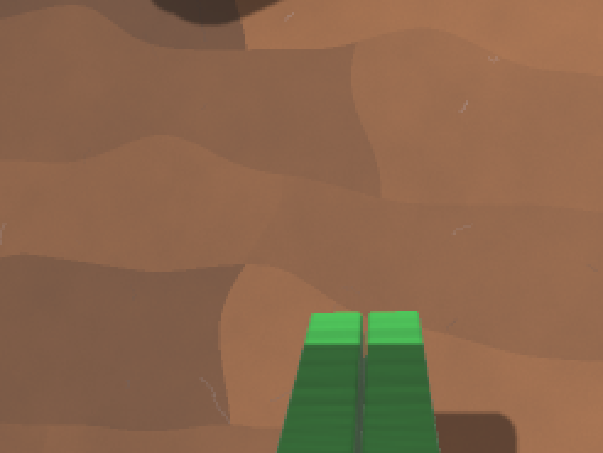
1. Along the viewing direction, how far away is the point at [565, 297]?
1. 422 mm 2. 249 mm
2
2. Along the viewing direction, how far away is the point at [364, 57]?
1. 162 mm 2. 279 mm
2
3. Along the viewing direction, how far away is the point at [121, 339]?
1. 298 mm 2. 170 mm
1
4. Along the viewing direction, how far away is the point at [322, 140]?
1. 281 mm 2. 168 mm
1
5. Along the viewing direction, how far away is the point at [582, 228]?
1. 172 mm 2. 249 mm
2
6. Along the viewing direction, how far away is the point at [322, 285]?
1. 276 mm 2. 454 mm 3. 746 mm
1
